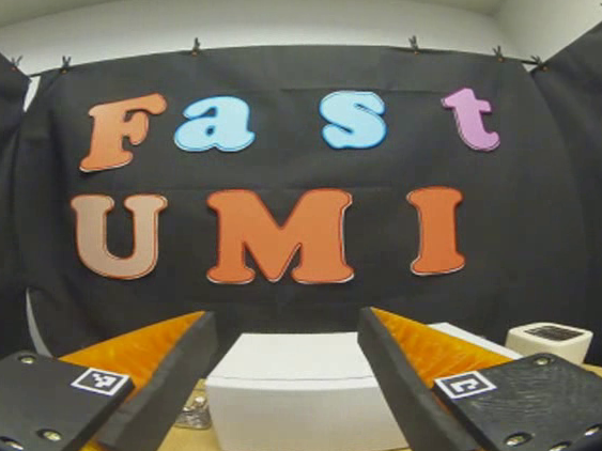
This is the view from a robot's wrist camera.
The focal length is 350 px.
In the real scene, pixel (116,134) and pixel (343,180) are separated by 63 cm, point to point.
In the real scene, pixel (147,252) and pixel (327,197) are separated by 48 cm, point to point.
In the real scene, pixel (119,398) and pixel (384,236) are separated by 79 cm, point to point.
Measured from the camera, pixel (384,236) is 82 cm away.
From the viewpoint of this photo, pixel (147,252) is 81 cm away.
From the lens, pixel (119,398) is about 7 cm away.
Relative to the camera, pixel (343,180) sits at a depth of 82 cm.
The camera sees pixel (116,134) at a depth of 80 cm.
